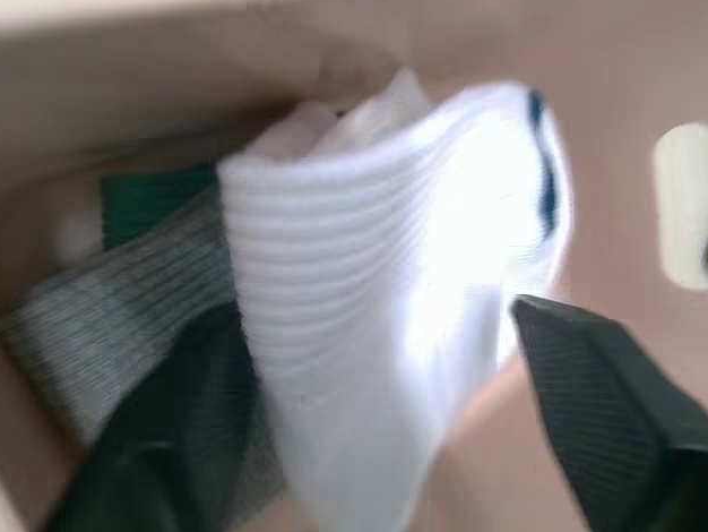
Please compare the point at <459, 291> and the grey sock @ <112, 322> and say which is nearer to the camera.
the grey sock @ <112, 322>
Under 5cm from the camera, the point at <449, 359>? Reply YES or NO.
NO
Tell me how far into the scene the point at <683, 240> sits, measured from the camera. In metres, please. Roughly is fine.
approximately 0.21m
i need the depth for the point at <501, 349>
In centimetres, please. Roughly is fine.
approximately 12cm
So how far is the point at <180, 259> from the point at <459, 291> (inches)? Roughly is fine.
approximately 3in
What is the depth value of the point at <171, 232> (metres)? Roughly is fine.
approximately 0.09m
